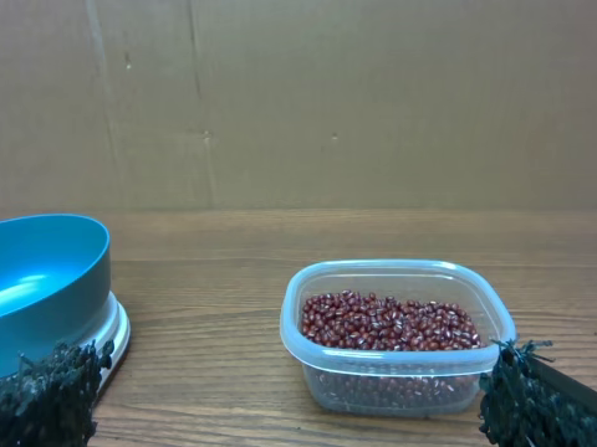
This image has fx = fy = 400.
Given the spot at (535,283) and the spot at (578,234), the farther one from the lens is the spot at (578,234).
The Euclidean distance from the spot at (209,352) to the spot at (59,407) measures twenty-nine centimetres.
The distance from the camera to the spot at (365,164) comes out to sixty centimetres.
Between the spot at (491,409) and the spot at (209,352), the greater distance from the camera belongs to the spot at (209,352).
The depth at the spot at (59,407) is eight centimetres.
